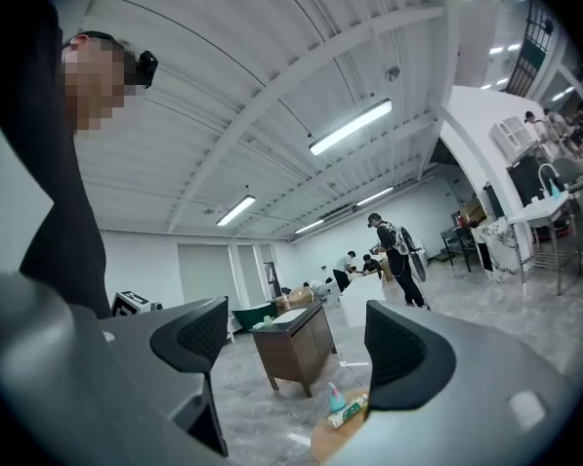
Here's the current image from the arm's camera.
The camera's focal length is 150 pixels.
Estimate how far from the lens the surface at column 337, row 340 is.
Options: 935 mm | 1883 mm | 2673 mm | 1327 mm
1883 mm
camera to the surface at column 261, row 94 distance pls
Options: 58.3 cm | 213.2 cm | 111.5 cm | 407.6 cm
111.5 cm
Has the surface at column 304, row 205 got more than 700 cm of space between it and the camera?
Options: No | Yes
No
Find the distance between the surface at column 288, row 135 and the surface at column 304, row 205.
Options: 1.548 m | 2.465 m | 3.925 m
2.465 m
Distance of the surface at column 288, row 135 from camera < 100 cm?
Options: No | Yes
No
